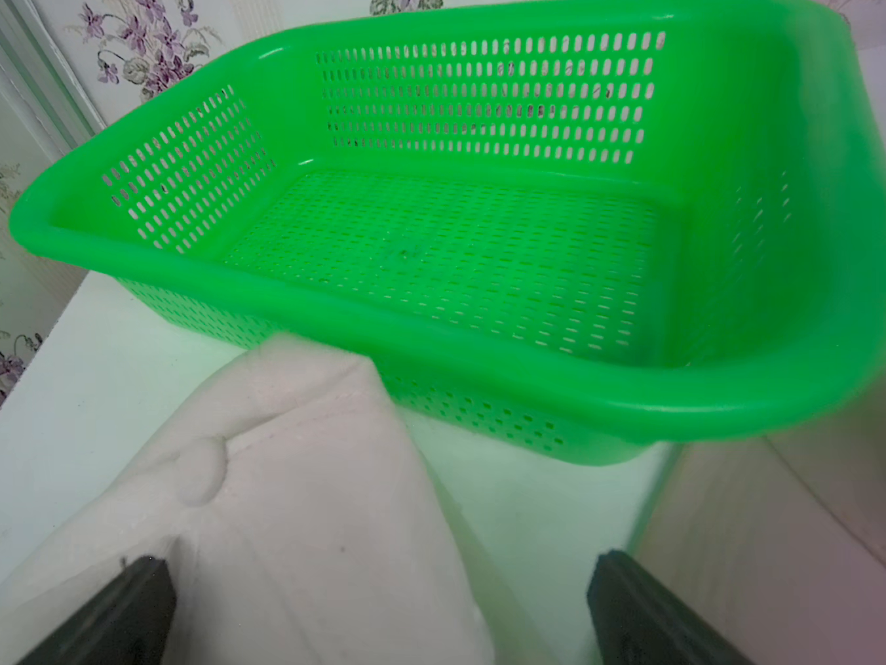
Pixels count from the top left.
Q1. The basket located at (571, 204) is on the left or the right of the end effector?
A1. Right

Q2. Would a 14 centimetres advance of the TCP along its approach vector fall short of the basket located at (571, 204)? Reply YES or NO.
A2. YES

